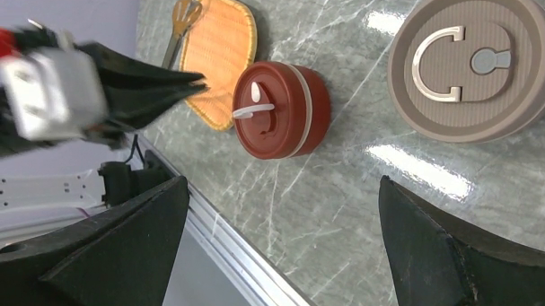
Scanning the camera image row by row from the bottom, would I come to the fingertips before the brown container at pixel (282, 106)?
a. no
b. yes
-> b
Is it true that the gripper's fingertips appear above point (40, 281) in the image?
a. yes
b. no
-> a
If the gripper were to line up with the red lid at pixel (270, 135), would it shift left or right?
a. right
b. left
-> b
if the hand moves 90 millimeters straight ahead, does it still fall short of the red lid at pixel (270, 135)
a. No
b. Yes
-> b
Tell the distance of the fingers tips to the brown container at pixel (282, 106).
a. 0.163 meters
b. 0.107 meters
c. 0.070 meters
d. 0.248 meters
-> d
